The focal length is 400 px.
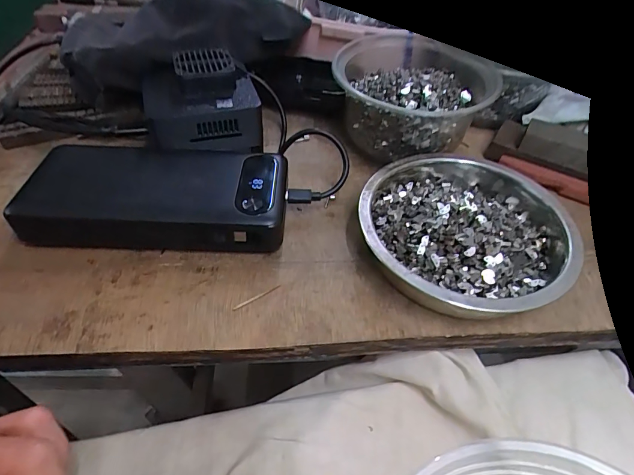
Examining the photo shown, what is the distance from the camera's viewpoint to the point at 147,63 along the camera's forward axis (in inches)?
11.92

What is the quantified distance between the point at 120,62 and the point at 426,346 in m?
0.288

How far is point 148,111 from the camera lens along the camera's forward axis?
29.7 cm

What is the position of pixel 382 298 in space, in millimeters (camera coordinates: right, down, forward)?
(37, 34, 227)

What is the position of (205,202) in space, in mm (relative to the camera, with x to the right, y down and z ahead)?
(-65, -20, 236)

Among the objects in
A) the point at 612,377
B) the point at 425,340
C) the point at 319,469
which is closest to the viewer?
the point at 319,469

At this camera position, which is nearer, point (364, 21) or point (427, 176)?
point (427, 176)

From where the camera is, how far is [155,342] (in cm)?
20.3

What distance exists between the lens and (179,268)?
235 millimetres

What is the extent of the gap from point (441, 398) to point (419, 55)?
265mm

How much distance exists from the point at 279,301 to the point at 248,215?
0.052 meters

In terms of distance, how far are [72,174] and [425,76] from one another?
0.236 meters

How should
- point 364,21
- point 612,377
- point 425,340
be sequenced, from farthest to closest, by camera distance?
point 364,21 > point 612,377 > point 425,340

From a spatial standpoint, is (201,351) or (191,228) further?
(191,228)

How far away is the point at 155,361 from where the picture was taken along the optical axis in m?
0.206

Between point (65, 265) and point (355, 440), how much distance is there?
0.189 meters

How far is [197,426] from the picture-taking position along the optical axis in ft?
0.696

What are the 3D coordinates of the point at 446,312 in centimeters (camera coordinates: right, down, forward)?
(7.0, 4.1, 21.8)

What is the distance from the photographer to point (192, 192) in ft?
0.785

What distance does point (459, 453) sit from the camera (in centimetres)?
14.9

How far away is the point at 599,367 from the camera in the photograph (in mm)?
245

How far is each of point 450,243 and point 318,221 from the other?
0.290ft

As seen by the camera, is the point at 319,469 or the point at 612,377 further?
the point at 612,377
